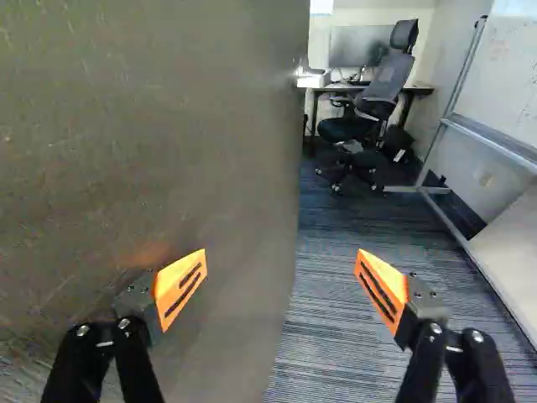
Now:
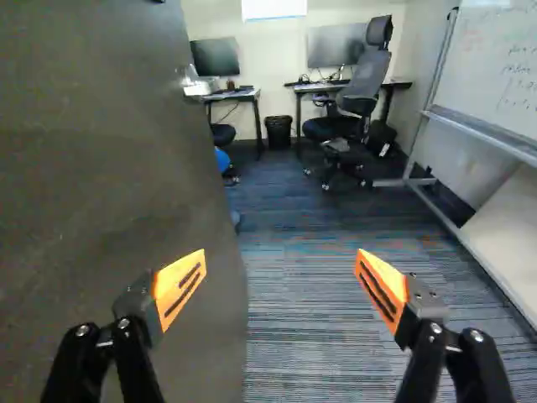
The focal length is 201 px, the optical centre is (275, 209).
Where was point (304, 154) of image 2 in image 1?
[318, 153]
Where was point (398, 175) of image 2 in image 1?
[410, 182]
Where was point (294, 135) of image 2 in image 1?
[309, 134]
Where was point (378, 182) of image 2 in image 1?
[390, 187]
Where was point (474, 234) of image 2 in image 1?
[482, 247]
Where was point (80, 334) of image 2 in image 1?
on the gripper
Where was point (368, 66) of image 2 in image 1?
[390, 69]
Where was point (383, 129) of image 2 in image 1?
[399, 135]
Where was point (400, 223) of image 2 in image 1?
[408, 230]
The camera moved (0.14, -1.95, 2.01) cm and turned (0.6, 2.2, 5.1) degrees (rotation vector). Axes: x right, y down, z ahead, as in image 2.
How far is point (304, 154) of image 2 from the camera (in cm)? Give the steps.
Same point in image 1: (318, 153)
Lens distortion: small
Without the rotation = (318, 153) rotated by (-0.6, -2.2, -5.1) degrees = (305, 152)
Shift in y = 152 − 154 = -2 px, too small to triangulate
Depth ≈ 263.8 cm
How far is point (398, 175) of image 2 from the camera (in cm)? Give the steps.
Same point in image 1: (410, 182)
Lens distortion: small
Without the rotation = (410, 182) rotated by (-0.6, -2.2, -5.1) degrees = (396, 174)
Shift in x = 396 − 398 = -2 px, too small to triangulate
Depth ≈ 205.4 cm
